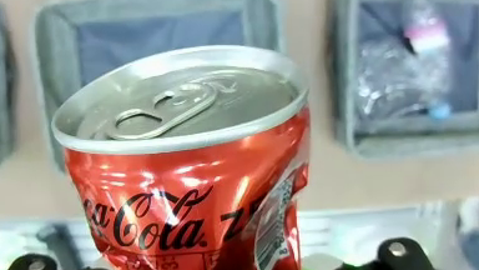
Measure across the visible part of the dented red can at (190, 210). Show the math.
Actual size ≈ 5.3 cm
Endpoints: (85, 210), (296, 210)
Size in the image = 296 − 85 = 211 px
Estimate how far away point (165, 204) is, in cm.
9.9
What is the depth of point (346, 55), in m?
0.511
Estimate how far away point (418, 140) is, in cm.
55.7
